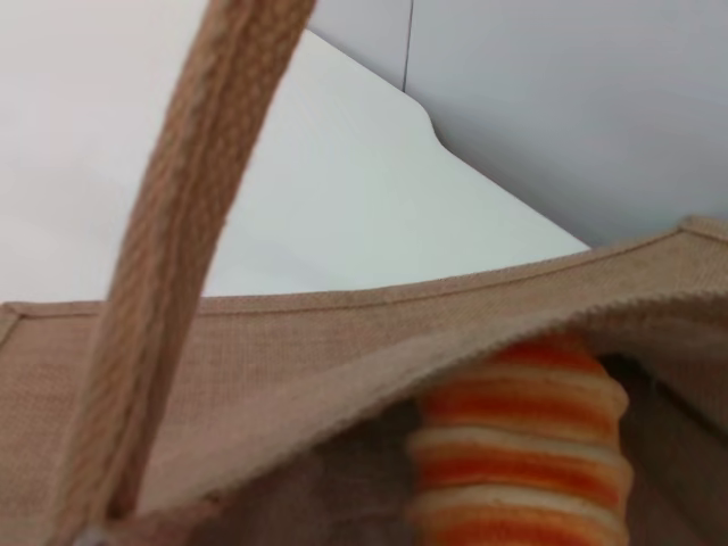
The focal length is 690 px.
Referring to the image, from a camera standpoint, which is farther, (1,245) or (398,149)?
(398,149)

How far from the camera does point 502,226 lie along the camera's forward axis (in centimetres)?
44.6

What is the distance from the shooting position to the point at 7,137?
480 millimetres

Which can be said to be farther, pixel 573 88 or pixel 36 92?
pixel 36 92

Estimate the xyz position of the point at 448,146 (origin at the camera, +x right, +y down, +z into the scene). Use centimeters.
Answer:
(6.0, -10.0, 53.8)

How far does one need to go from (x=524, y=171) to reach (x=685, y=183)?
0.388ft

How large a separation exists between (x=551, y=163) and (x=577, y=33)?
86 mm

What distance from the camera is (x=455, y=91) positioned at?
1.647ft

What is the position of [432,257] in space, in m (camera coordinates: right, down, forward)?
(0.038, -0.011, 0.426)

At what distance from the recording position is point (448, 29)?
481 mm

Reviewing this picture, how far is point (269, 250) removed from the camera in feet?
1.41

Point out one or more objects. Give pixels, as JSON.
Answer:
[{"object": "bread", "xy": [523, 445]}, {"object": "strap handle", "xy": [183, 251]}]

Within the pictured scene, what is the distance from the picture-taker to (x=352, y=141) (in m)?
0.51

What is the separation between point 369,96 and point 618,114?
0.696ft

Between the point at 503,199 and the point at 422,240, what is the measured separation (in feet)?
0.23

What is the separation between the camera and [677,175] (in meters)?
0.38

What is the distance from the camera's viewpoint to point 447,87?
19.98 inches
